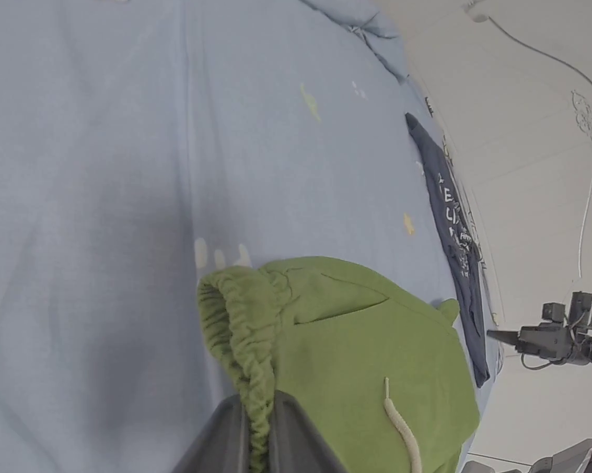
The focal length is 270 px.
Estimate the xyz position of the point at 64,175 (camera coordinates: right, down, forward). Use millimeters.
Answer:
(-110, -32, 100)

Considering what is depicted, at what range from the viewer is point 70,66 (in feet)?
0.372

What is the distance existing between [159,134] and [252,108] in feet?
0.321

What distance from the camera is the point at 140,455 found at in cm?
8.6

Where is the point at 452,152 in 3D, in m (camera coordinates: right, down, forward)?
(0.614, -0.334, 0.983)

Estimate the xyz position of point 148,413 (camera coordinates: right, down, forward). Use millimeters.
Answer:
(-66, 81, 96)

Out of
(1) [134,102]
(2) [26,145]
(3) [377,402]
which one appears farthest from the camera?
(3) [377,402]

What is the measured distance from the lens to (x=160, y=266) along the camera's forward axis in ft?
0.408

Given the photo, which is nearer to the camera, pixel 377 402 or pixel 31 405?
pixel 31 405

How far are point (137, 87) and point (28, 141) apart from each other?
7.8 centimetres

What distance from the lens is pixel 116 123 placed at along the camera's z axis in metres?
0.128

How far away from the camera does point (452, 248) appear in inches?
20.60

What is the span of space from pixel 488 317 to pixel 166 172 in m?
0.960

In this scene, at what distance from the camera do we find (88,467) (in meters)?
0.068

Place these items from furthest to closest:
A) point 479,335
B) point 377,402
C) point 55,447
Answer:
point 479,335
point 377,402
point 55,447

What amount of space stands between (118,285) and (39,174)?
6.7 centimetres

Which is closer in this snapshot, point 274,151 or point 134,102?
point 134,102

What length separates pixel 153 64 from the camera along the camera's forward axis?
158mm

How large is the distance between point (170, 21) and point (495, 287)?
1092mm

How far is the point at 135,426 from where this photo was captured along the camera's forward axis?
90 millimetres

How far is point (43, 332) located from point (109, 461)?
6.5 cm

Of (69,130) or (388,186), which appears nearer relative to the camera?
(69,130)

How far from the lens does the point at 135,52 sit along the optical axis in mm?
150
